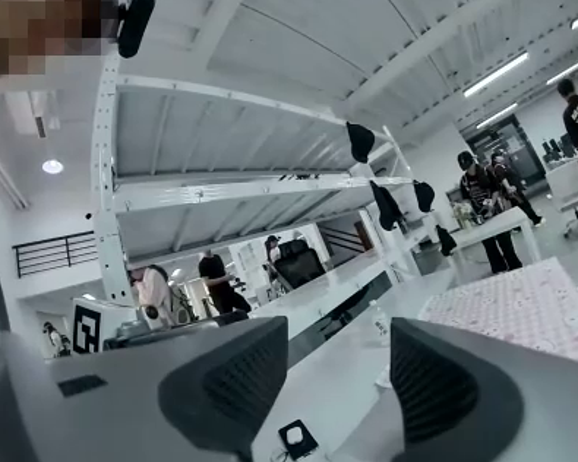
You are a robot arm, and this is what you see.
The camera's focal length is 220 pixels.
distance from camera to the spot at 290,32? I'd estimate 1.447 m.
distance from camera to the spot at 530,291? I'd estimate 0.533 m.
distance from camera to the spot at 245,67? I'd estimate 1.694 m.
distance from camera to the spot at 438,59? I'd estimate 1.969 m.
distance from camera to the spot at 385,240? I'd estimate 1.935 m.
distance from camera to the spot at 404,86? I'd estimate 2.509 m.
